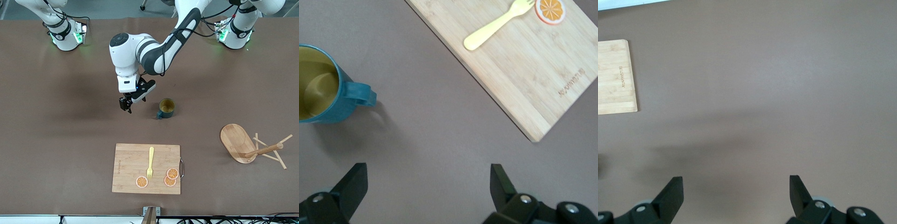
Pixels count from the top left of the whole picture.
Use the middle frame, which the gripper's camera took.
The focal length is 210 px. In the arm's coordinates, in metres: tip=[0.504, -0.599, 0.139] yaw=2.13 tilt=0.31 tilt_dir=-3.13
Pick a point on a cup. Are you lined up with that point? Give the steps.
Cup: at (303, 83)
Spot straight below the gripper: (418, 156)
Error right in the picture ≈ -0.159 m
Error up in the picture ≈ 0.102 m
Picture right, in the arm's axes = (cos(yaw), sin(yaw)) = (cos(2.13), sin(2.13)) = (-0.531, 0.848)
Picture up, in the arm's axes = (-sin(yaw), cos(yaw)) = (-0.848, -0.531)
Move = error right × picture right + error up × picture up = -0.159 × (-0.531, 0.848) + 0.102 × (-0.848, -0.531) = (-0.002, -0.189) m
Target = tip + move = (0.504, -0.599) + (-0.002, -0.189) = (0.502, -0.788) m
Length of the move = √((-0.002)² + (-0.189)²) = 0.189 m
Lined up (within 0.02 m)? 0.189 ≥ 0.02, so no
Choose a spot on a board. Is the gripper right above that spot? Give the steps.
Board: at (527, 56)
Spot straight below the gripper: (418, 156)
Error right in the picture ≈ 0.176 m
Error up in the picture ≈ 0.157 m
Picture right, in the arm's axes = (cos(yaw), sin(yaw)) = (cos(2.13), sin(2.13)) = (-0.531, 0.848)
Picture up, in the arm's axes = (-sin(yaw), cos(yaw)) = (-0.848, -0.531)
Move = error right × picture right + error up × picture up = 0.176 × (-0.531, 0.848) + 0.157 × (-0.848, -0.531) = (-0.227, 0.066) m
Target = tip + move = (0.504, -0.599) + (-0.227, 0.066) = (0.277, -0.533) m
Length of the move = √((-0.227)² + 0.066²) = 0.236 m
Lined up (within 0.02 m)? 0.236 ≥ 0.02, so no
